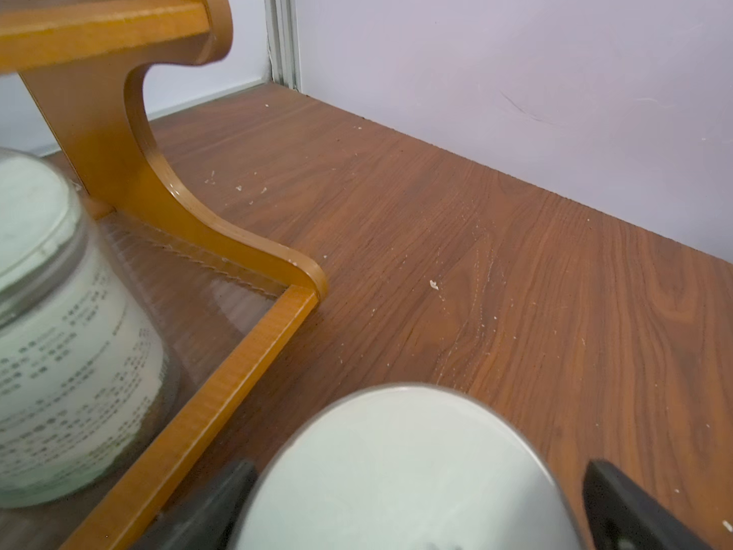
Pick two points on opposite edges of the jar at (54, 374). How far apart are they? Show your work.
Real span ≈ 11.9 cm
Edges: (54, 169), (54, 498)
Span in the image = 498 - 169 = 329 px
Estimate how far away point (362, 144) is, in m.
0.414
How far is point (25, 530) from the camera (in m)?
0.138
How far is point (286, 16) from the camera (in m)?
0.486
